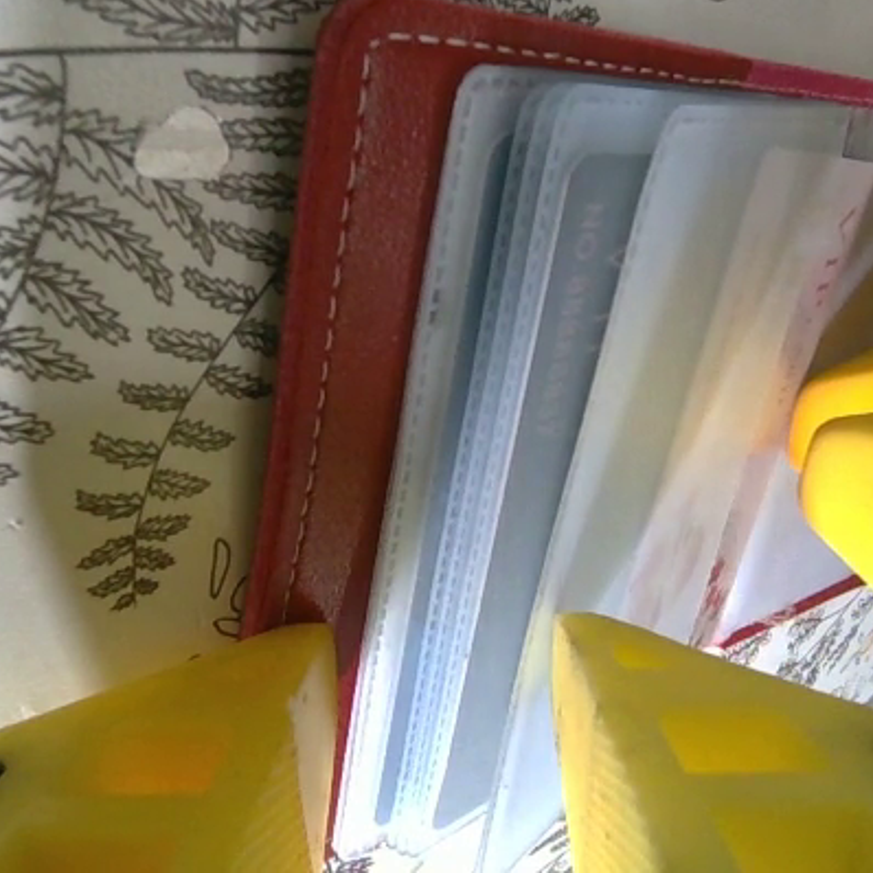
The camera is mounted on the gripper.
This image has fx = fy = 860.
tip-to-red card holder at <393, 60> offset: Left: 0.2 in / up: 2.5 in / forward: 0.1 in
